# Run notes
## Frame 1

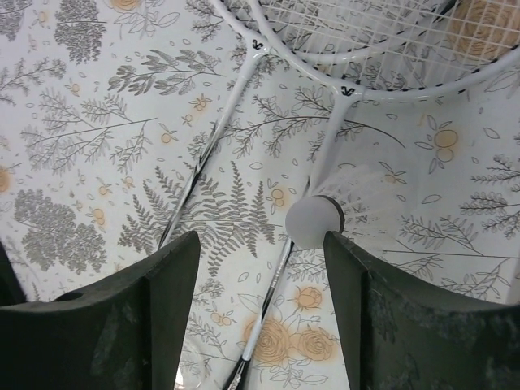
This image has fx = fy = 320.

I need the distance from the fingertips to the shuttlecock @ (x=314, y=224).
3.5 centimetres
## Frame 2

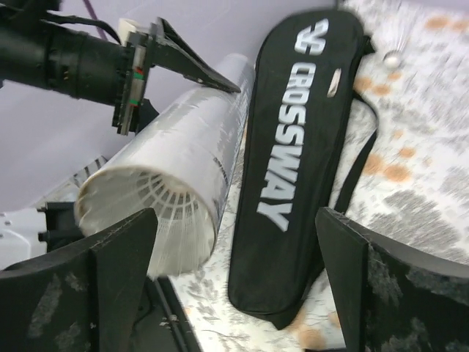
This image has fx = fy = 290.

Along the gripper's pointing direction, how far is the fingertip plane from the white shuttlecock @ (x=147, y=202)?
1.1 centimetres
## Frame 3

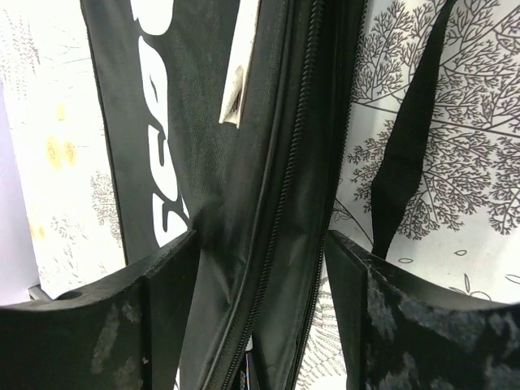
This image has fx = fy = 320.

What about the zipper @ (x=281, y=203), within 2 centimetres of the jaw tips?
nope
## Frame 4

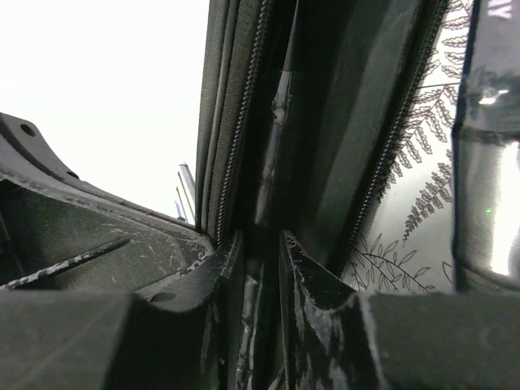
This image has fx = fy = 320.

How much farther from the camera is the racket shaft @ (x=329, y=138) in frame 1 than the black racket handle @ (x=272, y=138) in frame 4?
7.8 centimetres
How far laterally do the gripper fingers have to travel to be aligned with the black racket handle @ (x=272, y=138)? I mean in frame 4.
0.6 centimetres right
